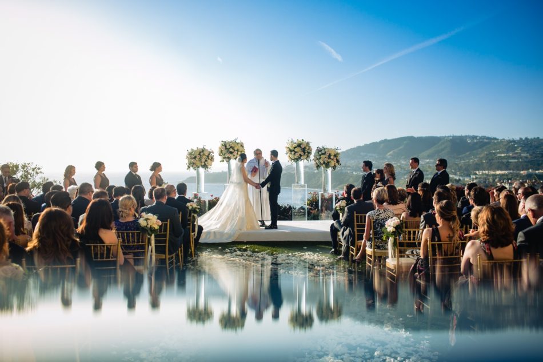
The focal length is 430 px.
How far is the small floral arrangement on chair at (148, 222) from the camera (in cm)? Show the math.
Edges: (139, 215), (158, 230)
Physical size: about 28.3 cm
Size in the image = sqrt((158 - 139)^2 + (230 - 215)^2) = 24 px
Distance = focal length * physical size / size in the image = 430 * 28.3 / 24 = 507.0 cm
